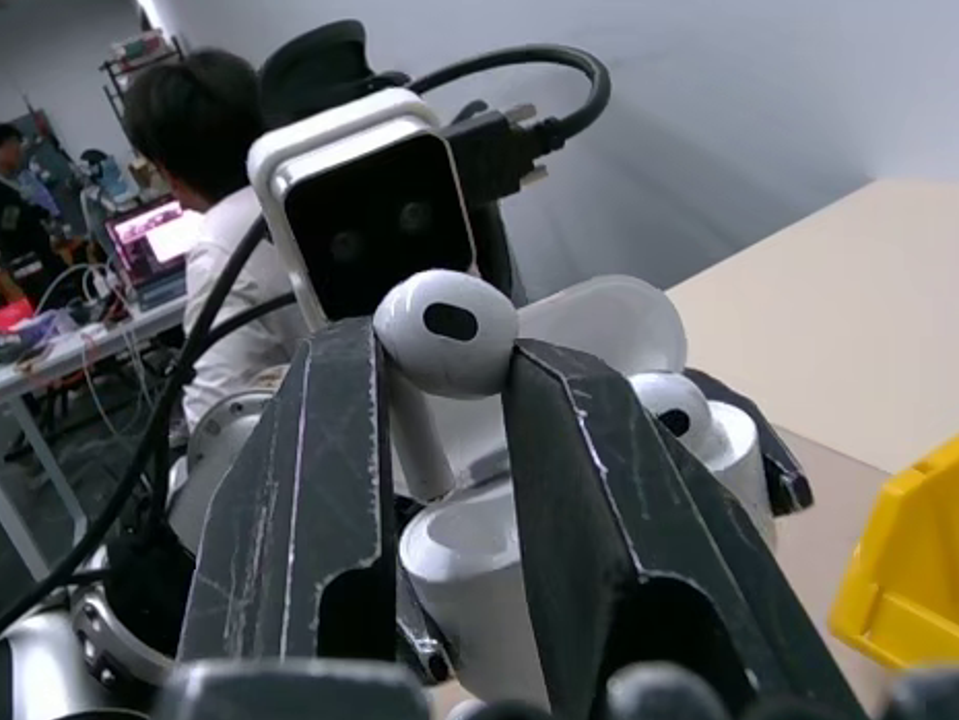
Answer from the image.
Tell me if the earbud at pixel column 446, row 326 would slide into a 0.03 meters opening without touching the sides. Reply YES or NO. YES
